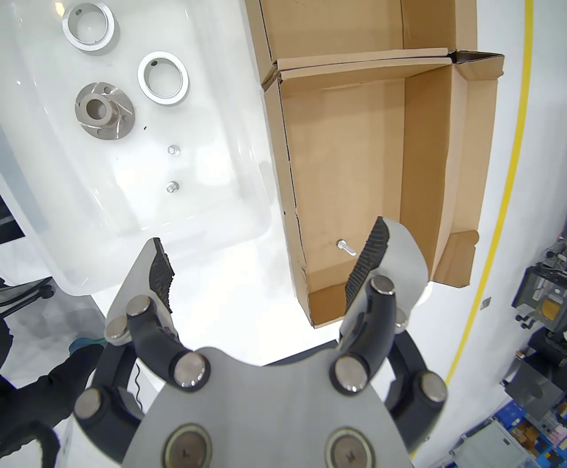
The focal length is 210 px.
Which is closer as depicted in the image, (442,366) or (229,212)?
(229,212)

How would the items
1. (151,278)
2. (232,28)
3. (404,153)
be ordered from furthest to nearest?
(404,153) → (232,28) → (151,278)

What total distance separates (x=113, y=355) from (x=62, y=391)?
1.081 metres

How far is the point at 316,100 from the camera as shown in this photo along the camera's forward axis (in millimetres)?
261

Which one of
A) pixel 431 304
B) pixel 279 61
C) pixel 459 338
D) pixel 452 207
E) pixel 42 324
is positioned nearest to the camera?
pixel 279 61

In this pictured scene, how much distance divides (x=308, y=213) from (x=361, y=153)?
11.6 centimetres

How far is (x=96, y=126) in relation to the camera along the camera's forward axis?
20.7 cm

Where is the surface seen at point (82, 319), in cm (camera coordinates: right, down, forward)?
(-89.3, 44.1, 97.9)

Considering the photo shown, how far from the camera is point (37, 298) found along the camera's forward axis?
85.9 cm

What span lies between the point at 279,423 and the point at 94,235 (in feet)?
1.013

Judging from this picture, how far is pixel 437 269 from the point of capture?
35.5cm

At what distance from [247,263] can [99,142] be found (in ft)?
0.763

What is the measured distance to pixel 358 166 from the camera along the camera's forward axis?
0.307 m

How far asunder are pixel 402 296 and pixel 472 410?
5.197 m

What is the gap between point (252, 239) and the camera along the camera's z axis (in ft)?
1.027

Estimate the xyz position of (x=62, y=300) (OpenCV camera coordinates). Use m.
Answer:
(-0.941, 0.334, 0.929)

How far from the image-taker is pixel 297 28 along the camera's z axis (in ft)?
0.750

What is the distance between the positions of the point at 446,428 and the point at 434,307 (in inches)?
127.55

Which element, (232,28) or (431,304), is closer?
(232,28)

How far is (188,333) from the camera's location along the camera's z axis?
1.141 ft

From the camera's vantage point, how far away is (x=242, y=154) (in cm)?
26.7

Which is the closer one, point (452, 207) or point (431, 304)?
point (452, 207)

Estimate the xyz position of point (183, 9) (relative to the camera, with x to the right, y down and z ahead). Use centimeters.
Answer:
(-8.8, -22.2, 20.2)
